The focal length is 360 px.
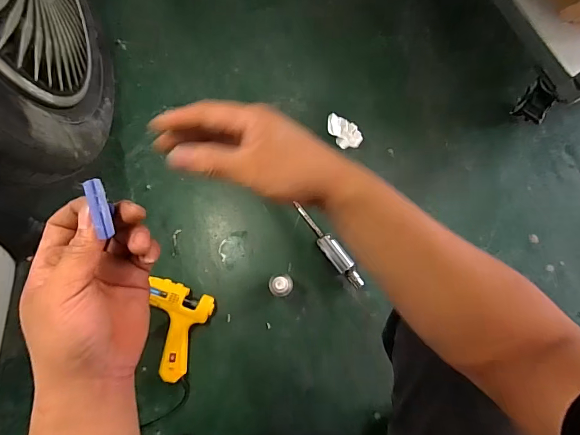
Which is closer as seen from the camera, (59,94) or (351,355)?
(59,94)

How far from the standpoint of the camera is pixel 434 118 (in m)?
0.765

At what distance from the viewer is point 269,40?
840mm

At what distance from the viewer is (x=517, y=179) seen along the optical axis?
76.5 cm

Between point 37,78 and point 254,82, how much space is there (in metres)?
0.431

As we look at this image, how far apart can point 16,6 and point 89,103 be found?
0.214 m

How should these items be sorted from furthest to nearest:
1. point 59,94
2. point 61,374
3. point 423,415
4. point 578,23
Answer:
1. point 578,23
2. point 59,94
3. point 423,415
4. point 61,374

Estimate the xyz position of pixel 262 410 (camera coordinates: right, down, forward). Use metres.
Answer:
(-0.052, 0.351, 0.696)

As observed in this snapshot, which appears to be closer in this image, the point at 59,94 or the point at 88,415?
the point at 88,415

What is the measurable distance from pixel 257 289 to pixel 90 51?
601 mm

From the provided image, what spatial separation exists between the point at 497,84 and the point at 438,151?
20.9cm

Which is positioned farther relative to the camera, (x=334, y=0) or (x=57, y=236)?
(x=334, y=0)

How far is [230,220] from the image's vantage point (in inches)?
29.86

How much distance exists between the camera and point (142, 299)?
316 mm

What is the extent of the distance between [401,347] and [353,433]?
339mm

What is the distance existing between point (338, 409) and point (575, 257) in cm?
56.1

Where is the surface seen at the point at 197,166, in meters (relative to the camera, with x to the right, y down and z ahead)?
(-0.074, -0.042, 0.282)

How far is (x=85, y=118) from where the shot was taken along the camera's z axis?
0.635 m

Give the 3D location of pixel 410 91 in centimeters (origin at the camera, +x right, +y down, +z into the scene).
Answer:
(26.6, -27.9, 76.6)

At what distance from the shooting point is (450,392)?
380mm

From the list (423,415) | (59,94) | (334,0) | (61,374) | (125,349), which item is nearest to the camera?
(61,374)

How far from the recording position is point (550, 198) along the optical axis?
761mm

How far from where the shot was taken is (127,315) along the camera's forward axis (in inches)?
11.80
